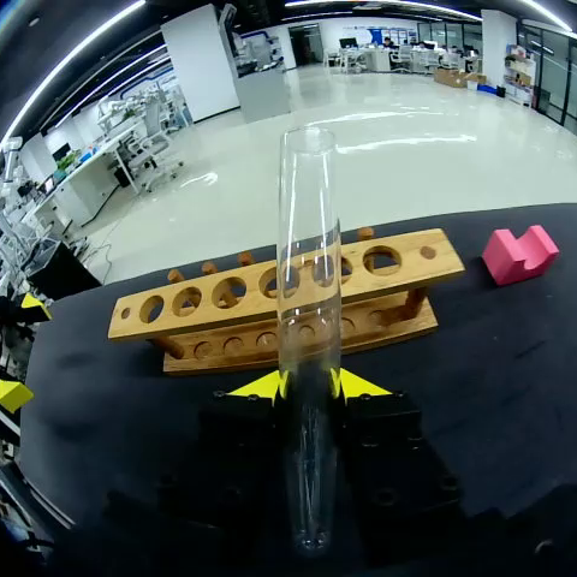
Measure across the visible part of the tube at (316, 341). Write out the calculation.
Physical size ≈ 2.3 cm
Edges: (279, 341), (339, 341)
Apparent size = 339 - 279 = 60 px
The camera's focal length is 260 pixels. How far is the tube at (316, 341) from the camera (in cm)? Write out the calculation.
Distance from the camera = focal length · physical size / apparent size = 260 · 2.3 / 60 = 10.0 cm
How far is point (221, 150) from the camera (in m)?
2.495
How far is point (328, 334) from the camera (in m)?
0.094
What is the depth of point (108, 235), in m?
1.895
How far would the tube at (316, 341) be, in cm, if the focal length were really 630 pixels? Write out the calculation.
Distance from the camera = focal length · physical size / apparent size = 630 · 2.3 / 60 = 24.1 cm
